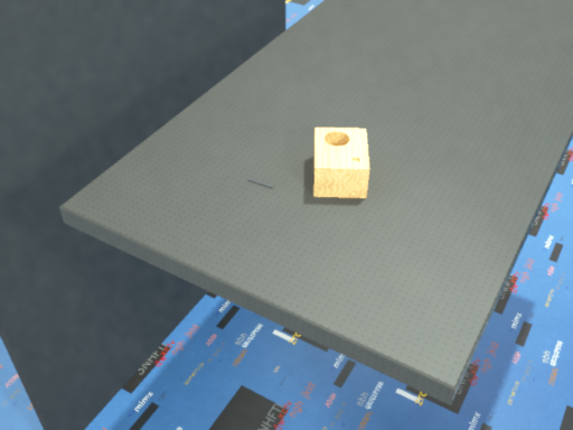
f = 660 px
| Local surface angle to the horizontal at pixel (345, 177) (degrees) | 90 |
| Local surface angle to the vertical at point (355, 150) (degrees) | 90 |
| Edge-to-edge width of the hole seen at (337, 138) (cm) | 3 |
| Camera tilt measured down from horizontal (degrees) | 42 |
